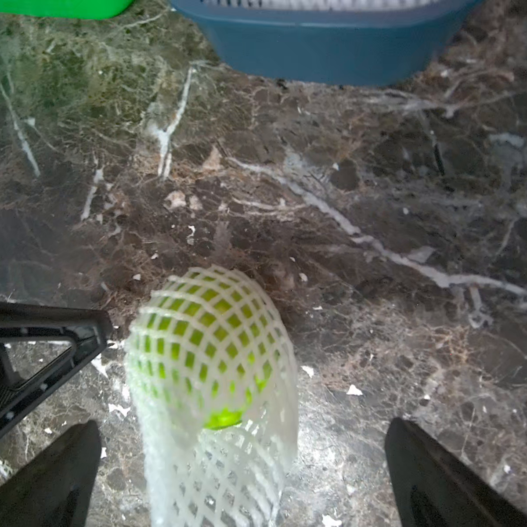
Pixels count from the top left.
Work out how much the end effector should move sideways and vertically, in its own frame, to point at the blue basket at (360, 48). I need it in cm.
Right by 5.2 cm, up by 11.1 cm.
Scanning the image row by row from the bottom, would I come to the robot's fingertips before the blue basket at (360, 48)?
Yes.
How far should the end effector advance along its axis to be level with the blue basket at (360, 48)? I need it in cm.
Around 9.4 cm.
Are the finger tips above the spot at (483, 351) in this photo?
No.
